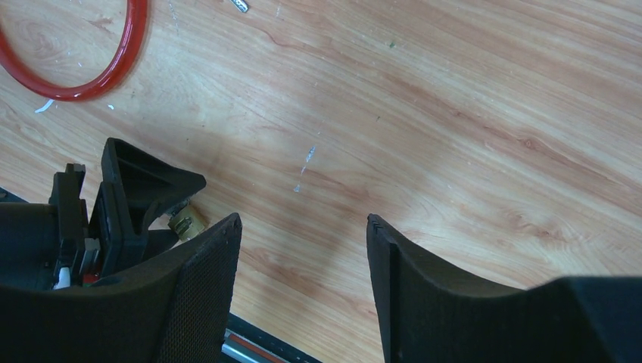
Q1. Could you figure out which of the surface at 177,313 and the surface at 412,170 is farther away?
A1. The surface at 412,170.

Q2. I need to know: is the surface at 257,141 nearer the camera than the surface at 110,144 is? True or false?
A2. False.

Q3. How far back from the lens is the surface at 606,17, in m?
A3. Looks like 0.212 m.

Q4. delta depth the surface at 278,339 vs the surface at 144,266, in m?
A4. The surface at 278,339 is farther by 0.232 m.

